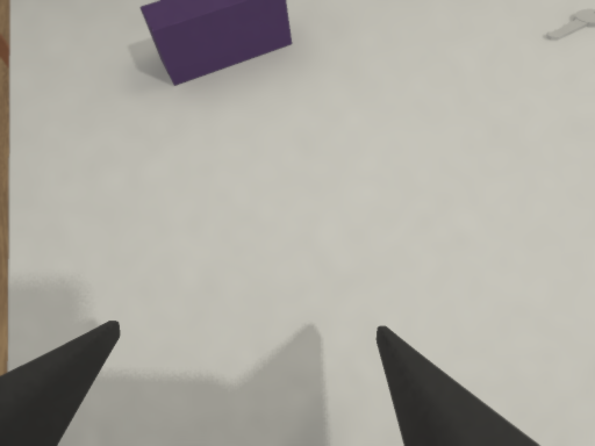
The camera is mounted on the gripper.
the key at (575, 24) z distance from camera	27 centimeters
the point at (83, 215) depth value	22 centimeters
measured depth of the block at (214, 33)	27 centimeters
line length the key at (575, 24) to the block at (214, 33)	23 centimeters
